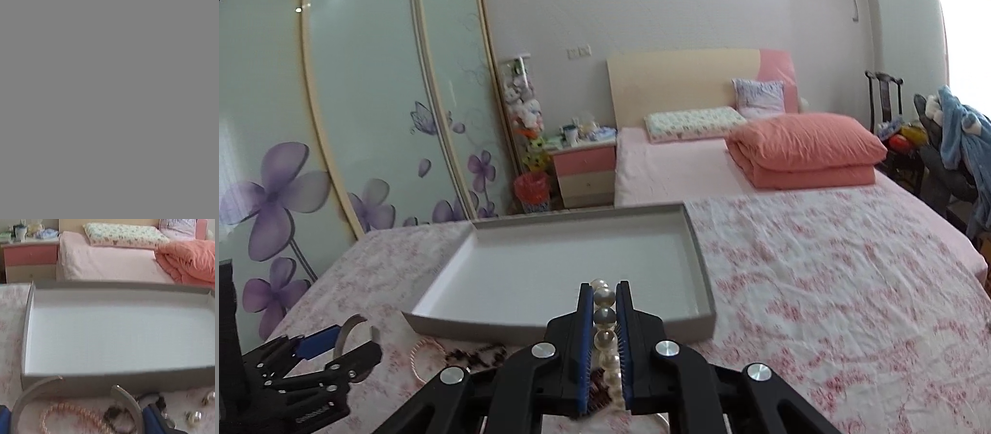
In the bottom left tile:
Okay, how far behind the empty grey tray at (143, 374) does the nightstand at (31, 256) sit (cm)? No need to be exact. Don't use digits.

one hundred sixty-three centimetres

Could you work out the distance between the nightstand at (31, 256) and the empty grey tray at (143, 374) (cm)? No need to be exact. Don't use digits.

one hundred eighty-five centimetres

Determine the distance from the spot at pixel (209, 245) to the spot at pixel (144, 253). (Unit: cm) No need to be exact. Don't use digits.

fifty-six centimetres

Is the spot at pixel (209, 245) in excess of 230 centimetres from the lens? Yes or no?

no

